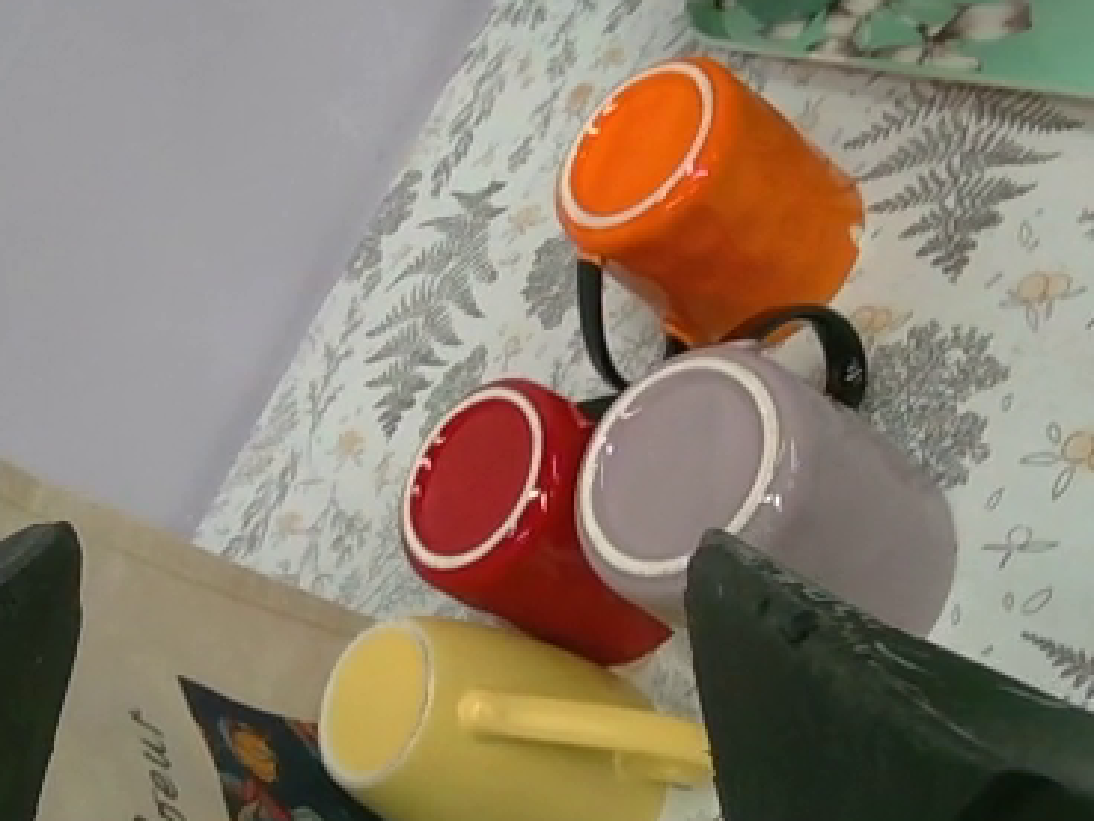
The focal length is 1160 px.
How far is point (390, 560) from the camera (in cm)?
57.2
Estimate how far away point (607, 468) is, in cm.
36.4
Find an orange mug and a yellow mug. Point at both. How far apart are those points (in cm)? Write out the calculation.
Orange mug: pixel (700, 197), depth ≈ 39.7 cm
Yellow mug: pixel (483, 739), depth ≈ 35.6 cm
Gap across the image ≈ 19.0 cm
Depth gap = 39.7 - 35.6 = 4.1 cm
Distance = sqrt(gap across the image^2 + depth gap^2) = sqrt(19.0^2 + 4.1^2) = 19.4 cm
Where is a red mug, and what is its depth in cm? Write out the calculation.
Pixel: (489, 510)
Opposite edges: (470, 395), (554, 643)
Apparent span = sqrt((554 - 470)^2 + (643 - 395)^2) = 262 px
True span ≈ 9.4 cm
Depth = focal length * true span / apparent span = 1160 * 9.4 / 262 = 41.6 cm
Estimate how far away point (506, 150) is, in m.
0.65
